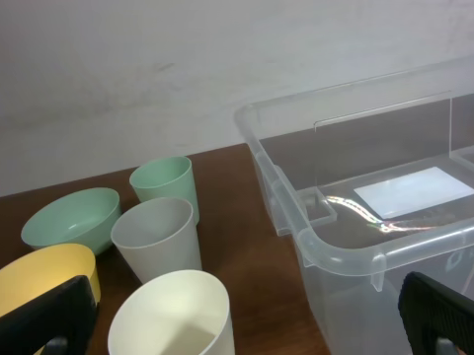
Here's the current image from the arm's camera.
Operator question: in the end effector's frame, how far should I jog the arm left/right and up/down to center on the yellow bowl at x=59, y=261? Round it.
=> The gripper should go 8 in left and 6 in down.
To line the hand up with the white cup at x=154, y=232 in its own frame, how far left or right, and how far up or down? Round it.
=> To line the gripper up with the white cup at x=154, y=232 in its own frame, it should move 4 in left and 5 in down.
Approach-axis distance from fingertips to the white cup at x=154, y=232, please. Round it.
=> About 8 in along the axis.
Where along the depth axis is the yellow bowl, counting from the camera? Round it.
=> Depth: 13 in.
